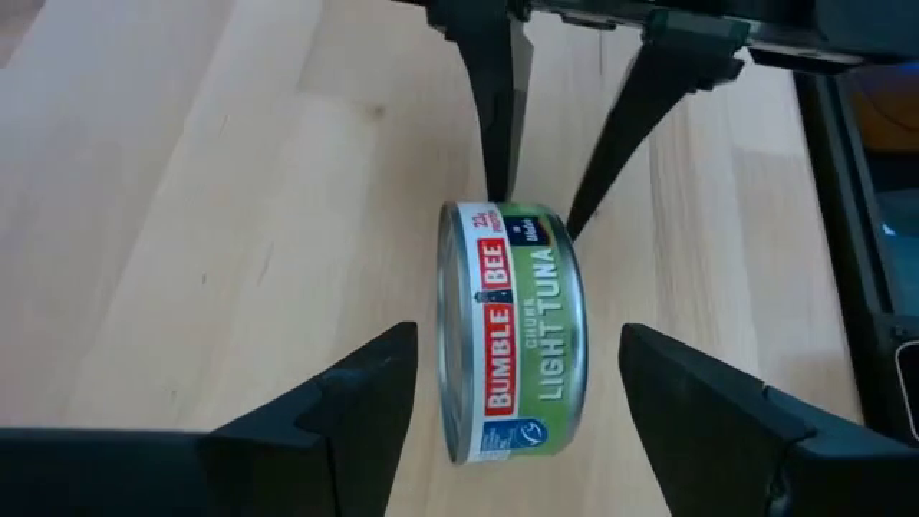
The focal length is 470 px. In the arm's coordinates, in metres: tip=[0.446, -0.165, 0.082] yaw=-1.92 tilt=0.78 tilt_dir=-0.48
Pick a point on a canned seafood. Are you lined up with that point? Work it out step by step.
Canned seafood: at (513, 333)
Spot straight below the gripper: (495, 357)
Error right in the image ≈ 0.005 m
Error up in the image ≈ 0.007 m
Image right, in the arm's axes = (cos(yaw), sin(yaw)) = (cos(-1.92), sin(-1.92)) = (-0.342, -0.940)
Image up, in the arm's axes = (-sin(yaw), cos(yaw)) = (0.940, -0.342)
Move = error right · image right + error up · image up = 0.005 · (-0.342, -0.940) + 0.007 · (0.940, -0.342) = (0.005, -0.007) m
Target = tip + move = (0.446, -0.165) + (0.005, -0.007) = (0.451, -0.172) m
Distance to move = √(0.005² + (-0.007)²) = 0.009 m
Lined up (within 0.02 m)? 0.009 < 0.02, so yes
